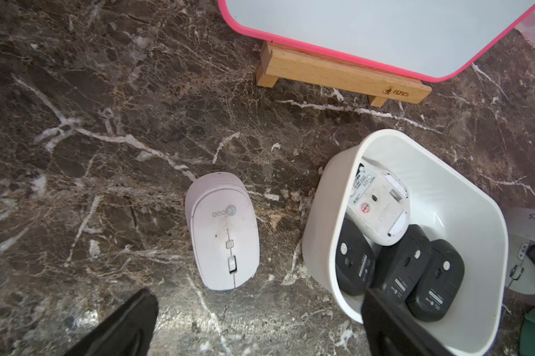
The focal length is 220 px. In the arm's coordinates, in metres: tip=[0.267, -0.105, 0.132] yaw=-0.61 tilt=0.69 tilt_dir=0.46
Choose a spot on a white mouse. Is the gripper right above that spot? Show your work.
White mouse: pixel (222, 222)
Spot straight below the gripper: (218, 256)
Gap right in the image ≈ 0.002 m
Gap up in the image ≈ 0.026 m
Image right, in the arm's axes = (cos(yaw), sin(yaw)) = (cos(-0.61), sin(-0.61)) = (0.820, -0.573)
Image up, in the arm's axes = (-sin(yaw), cos(yaw)) = (0.573, 0.820)
Move = gap right × image right + gap up × image up = 0.002 × (0.820, -0.573) + 0.026 × (0.573, 0.820) = (0.017, 0.020) m
Target = tip + move = (0.267, -0.105) + (0.017, 0.020) = (0.284, -0.085) m
Distance to move = √(0.017² + 0.020²) = 0.026 m
Lined up (within 0.02 m)? 0.026 ≥ 0.02, so no
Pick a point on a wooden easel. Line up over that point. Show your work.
Wooden easel: pixel (289, 63)
Spot straight below the gripper: (218, 256)
Gap right in the image ≈ 0.048 m
Gap up in the image ≈ 0.147 m
Image right, in the arm's axes = (cos(yaw), sin(yaw)) = (cos(-0.61), sin(-0.61)) = (0.820, -0.573)
Image up, in the arm's axes = (-sin(yaw), cos(yaw)) = (0.573, 0.820)
Move = gap right × image right + gap up × image up = 0.048 × (0.820, -0.573) + 0.147 × (0.573, 0.820) = (0.124, 0.093) m
Target = tip + move = (0.267, -0.105) + (0.124, 0.093) = (0.391, -0.012) m
Distance to move = √(0.124² + 0.093²) = 0.155 m
Lined up before the move (within 0.02 m)? 0.155 ≥ 0.02, so no
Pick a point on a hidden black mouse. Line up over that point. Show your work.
Hidden black mouse: pixel (354, 252)
Spot straight below the gripper: (218, 256)
Gap right in the image ≈ 0.136 m
Gap up in the image ≈ -0.006 m
Image right, in the arm's axes = (cos(yaw), sin(yaw)) = (cos(-0.61), sin(-0.61)) = (0.820, -0.573)
Image up, in the arm's axes = (-sin(yaw), cos(yaw)) = (0.573, 0.820)
Move = gap right × image right + gap up × image up = 0.136 × (0.820, -0.573) + (-0.006) × (0.573, 0.820) = (0.108, -0.083) m
Target = tip + move = (0.267, -0.105) + (0.108, -0.083) = (0.375, -0.188) m
Distance to move = √(0.108² + (-0.083)²) = 0.136 m
Lined up before the move (within 0.02 m)? 0.136 ≥ 0.02, so no
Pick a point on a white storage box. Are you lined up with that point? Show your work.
White storage box: pixel (456, 213)
Spot straight below the gripper: (218, 256)
Gap right in the image ≈ 0.310 m
Gap up in the image ≈ 0.028 m
Image right, in the arm's axes = (cos(yaw), sin(yaw)) = (cos(-0.61), sin(-0.61)) = (0.820, -0.573)
Image up, in the arm's axes = (-sin(yaw), cos(yaw)) = (0.573, 0.820)
Move = gap right × image right + gap up × image up = 0.310 × (0.820, -0.573) + 0.028 × (0.573, 0.820) = (0.270, -0.155) m
Target = tip + move = (0.267, -0.105) + (0.270, -0.155) = (0.537, -0.260) m
Distance to move = √(0.270² + (-0.155)²) = 0.311 m
Lined up (within 0.02 m)? 0.311 ≥ 0.02, so no
